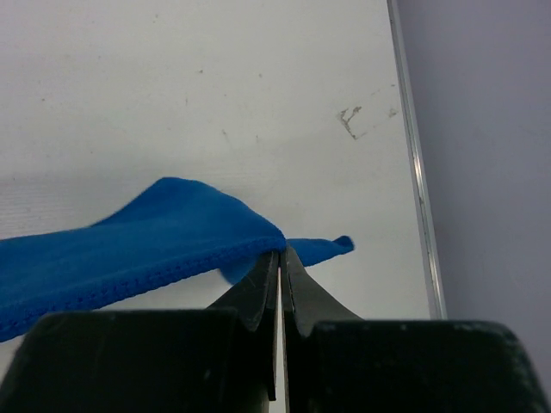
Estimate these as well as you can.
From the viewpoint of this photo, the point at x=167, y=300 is 16 inches away.
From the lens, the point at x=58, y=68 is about 15 inches away.
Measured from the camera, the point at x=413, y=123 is 20 inches away.
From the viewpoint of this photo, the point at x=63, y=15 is 15 inches away.
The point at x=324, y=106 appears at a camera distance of 18 inches.
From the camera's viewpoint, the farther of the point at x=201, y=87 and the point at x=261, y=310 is the point at x=201, y=87.
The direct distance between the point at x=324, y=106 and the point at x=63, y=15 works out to 13 inches.
